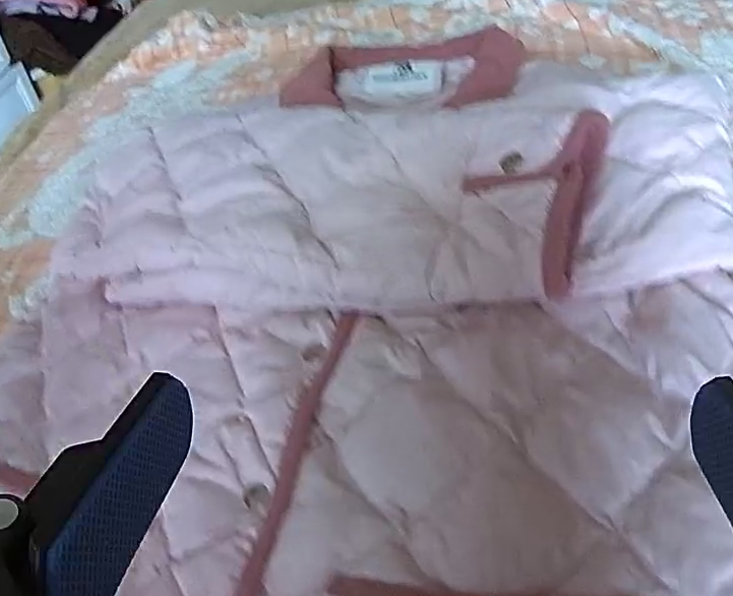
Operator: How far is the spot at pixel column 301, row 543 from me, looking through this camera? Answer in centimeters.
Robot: 28.0 centimeters
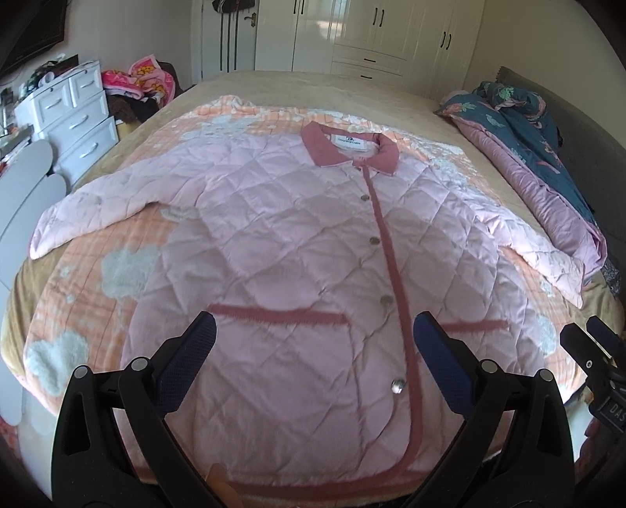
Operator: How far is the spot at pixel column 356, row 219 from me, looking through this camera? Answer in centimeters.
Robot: 35.4 centimeters
